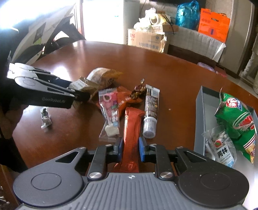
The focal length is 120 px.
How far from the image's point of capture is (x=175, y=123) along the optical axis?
0.21m

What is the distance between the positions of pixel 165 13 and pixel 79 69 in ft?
6.76

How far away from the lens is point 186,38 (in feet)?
4.37

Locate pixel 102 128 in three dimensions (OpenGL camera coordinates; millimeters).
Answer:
(-50, -32, -197)

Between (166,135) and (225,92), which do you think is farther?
(225,92)

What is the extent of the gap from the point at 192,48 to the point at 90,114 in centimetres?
174.5

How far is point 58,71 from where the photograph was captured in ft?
1.13

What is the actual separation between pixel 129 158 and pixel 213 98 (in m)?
0.23

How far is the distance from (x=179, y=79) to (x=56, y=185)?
351 millimetres

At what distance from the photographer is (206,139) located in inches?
5.69

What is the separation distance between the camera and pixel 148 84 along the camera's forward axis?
292 mm

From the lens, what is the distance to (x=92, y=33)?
1.82 m

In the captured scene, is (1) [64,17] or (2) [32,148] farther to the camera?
(1) [64,17]

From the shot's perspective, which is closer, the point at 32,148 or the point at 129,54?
the point at 32,148

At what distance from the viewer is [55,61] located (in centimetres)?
41.4

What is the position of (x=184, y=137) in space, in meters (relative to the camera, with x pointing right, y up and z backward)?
(0.091, -0.049, -0.189)

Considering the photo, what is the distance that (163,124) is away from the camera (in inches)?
8.24
